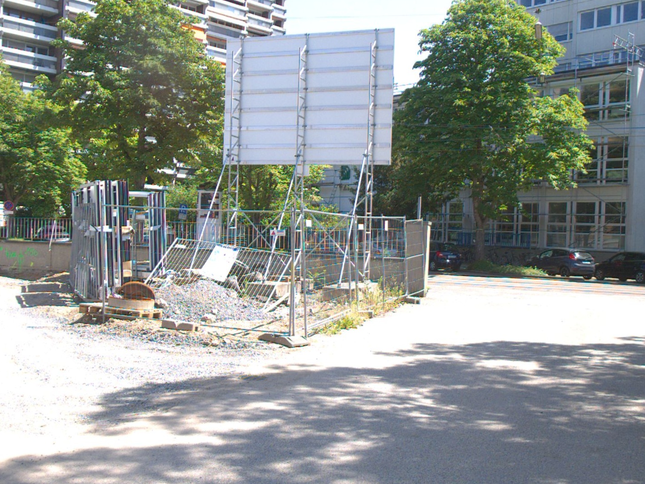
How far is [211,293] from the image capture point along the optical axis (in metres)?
14.6

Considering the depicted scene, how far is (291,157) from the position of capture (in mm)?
20645

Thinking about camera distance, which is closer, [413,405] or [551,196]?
[413,405]

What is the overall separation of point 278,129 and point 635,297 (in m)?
13.1

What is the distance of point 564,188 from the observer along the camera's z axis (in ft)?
129

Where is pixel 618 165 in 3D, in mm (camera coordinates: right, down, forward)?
(20672, -5107, 51754)

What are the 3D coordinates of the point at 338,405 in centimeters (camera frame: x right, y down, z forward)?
(15, 152, 712)

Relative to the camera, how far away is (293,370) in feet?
29.5

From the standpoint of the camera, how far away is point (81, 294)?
15.6m

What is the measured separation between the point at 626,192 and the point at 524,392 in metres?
39.2

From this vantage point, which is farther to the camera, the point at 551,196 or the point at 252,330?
the point at 551,196

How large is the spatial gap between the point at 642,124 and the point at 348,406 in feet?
138

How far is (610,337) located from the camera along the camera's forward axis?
1253cm

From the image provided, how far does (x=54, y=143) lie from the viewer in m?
49.0

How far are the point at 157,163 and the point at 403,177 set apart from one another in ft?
54.4

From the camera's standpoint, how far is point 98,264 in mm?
14752

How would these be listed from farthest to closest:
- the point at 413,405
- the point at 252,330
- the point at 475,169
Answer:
the point at 475,169 → the point at 252,330 → the point at 413,405

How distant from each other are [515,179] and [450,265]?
20.0 ft

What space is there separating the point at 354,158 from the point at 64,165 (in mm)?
34480

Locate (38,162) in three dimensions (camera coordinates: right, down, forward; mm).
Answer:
(-18634, -4936, 47253)

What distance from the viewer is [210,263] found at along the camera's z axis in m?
18.4

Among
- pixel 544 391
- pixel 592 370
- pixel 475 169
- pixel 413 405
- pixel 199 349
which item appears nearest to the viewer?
pixel 413 405
